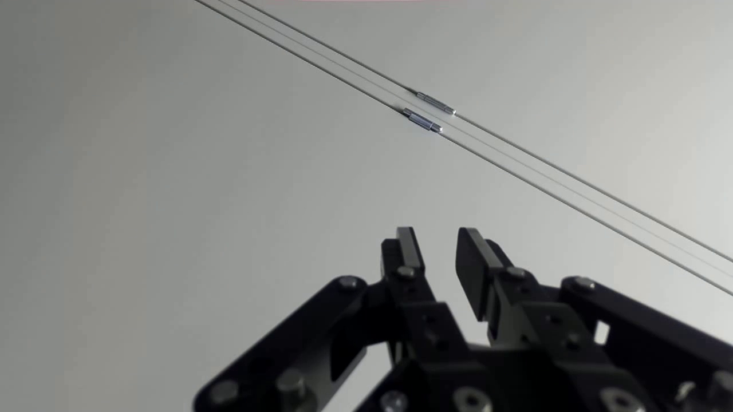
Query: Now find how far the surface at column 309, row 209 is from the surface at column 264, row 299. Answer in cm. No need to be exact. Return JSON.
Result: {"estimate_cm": 13}
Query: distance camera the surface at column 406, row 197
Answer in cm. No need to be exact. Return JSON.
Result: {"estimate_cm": 54}
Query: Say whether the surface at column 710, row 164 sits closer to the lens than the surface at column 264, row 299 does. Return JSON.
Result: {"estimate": false}
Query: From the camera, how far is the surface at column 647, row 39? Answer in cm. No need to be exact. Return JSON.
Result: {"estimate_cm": 67}
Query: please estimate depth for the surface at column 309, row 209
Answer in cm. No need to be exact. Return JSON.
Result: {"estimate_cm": 53}
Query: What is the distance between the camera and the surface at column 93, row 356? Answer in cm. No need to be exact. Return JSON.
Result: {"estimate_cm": 41}
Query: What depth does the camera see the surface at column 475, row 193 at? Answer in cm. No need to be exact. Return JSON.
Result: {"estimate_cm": 55}
